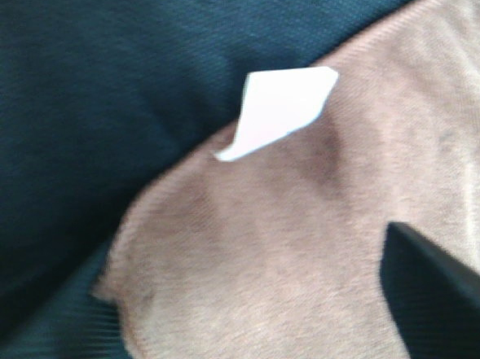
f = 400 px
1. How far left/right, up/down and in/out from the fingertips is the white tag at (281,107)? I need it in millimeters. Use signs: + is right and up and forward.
[7, 41, 15]
